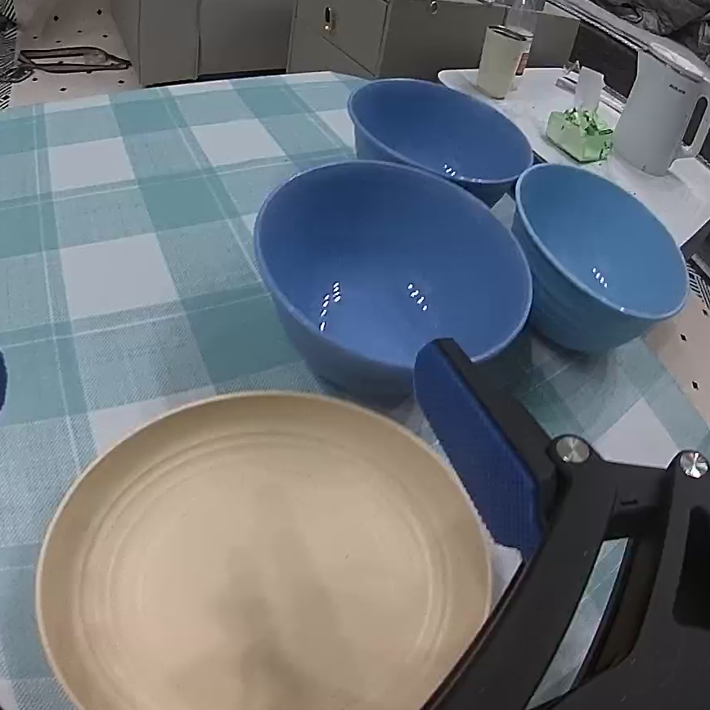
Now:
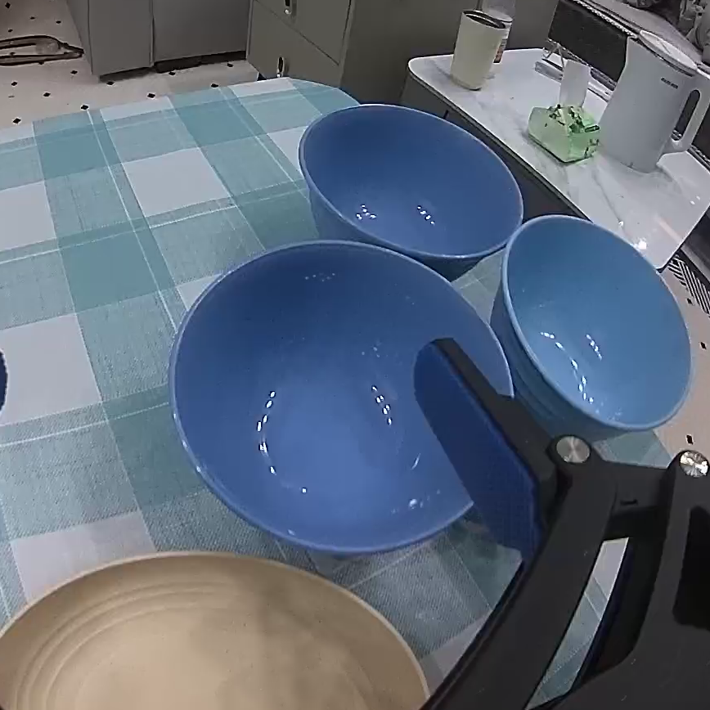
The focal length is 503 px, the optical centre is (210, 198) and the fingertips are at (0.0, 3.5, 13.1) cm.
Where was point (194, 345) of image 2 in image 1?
[266, 238]
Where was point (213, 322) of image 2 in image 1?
[281, 221]
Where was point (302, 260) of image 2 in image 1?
[352, 175]
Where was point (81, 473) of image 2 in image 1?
[158, 355]
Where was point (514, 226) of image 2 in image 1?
[526, 167]
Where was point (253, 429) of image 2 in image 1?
[318, 309]
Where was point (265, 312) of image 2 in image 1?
[324, 216]
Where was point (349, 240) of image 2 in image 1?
[392, 163]
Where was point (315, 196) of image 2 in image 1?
[360, 136]
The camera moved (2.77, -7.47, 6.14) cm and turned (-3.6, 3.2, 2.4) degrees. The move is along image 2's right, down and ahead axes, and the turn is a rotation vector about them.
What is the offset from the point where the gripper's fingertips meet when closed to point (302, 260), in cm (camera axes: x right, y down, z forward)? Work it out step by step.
Match in image 1: (352, 175)
Lens distortion: small
Without the rotation = (352, 175) rotated by (3.6, -3.2, -2.4) degrees = (321, 138)
Shift in y = 138 - 260 = -122 px
Pixels from centre = 138 - 198 = -60 px
Depth = (focal length × move down - pixels from centre × move ahead) / shift = (503 × (-7.47) - (-60) × 6.14) / (-122) = (-3757.41 - (-368.4)) / (-122) = -3389.01 / (-122) = 27.8 cm
Right of the camera = (x - centre x) × depth / focal length = (302 - 210) × 27.8 / 503 = 5.1 cm
Down from the camera = (y - centre y) × depth / focal length = (260 - 198) × 27.8 / 503 = 3.4 cm
From the fingertips = (right, down, depth) - fingertips = (5.1, 3.4, 27.8) - (0.0, 3.5, 13.1) = (5.1, -0.1, 14.7) cm
Between the fingers? no
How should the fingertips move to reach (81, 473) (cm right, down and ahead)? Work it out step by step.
Match in image 1: (158, 355)
Lens distortion: too large to triangulate
Estimated depth ≈ 24.8 cm
Right of the camera ≈ -7.3 cm
Down from the camera ≈ 15.6 cm
From the fingertips = (right, down, depth) - fingertips = (-7.3, 15.6, 24.8) - (0.0, 3.5, 13.1) = (-7.3, 12.1, 11.7) cm
Between the fingers? no
